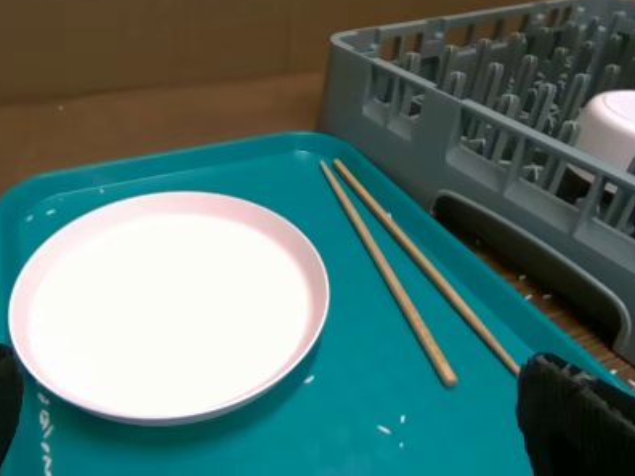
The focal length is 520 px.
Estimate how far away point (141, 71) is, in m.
0.598
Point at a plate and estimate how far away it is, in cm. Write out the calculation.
Location: (169, 306)
Opposite edges: (10, 308), (326, 308)
Size in the image = 326 - 10 = 316 px
True size ≈ 17.7 cm
Distance from the camera = focal length · true size / size in the image = 520 · 17.7 / 316 = 29.1 cm
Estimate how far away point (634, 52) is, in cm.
67.6
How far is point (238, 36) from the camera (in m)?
0.621
